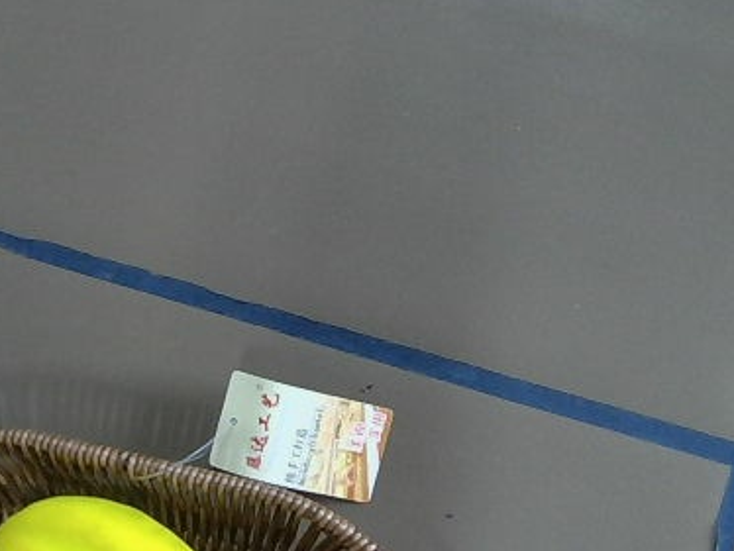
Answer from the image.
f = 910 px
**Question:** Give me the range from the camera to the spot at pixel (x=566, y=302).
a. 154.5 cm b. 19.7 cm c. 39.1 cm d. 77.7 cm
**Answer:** c

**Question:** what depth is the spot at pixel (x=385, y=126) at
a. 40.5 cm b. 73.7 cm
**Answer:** a

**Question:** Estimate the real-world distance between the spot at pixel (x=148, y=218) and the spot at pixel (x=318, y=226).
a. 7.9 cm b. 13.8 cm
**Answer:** a

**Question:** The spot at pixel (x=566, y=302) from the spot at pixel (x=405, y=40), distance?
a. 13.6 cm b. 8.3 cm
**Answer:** a

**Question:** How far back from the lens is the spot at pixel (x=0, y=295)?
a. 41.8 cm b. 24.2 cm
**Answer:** a

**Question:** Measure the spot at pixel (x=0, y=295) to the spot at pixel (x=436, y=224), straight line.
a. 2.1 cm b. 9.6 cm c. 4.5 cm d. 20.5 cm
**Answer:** d

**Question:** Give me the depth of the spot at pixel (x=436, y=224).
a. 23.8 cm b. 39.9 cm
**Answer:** b

